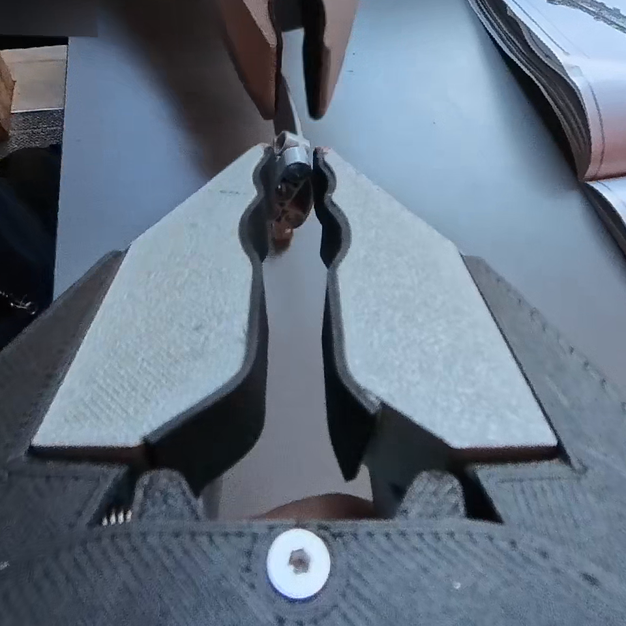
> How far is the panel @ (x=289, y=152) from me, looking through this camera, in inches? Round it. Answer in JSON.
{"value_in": 5}
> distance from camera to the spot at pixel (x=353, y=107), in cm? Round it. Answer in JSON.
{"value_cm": 23}
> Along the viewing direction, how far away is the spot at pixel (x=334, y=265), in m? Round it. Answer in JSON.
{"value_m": 0.10}
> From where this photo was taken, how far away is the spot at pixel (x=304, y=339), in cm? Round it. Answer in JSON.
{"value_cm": 19}
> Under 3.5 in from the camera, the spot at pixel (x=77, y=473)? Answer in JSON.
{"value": true}
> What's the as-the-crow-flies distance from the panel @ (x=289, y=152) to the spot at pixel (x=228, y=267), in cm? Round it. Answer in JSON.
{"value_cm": 6}
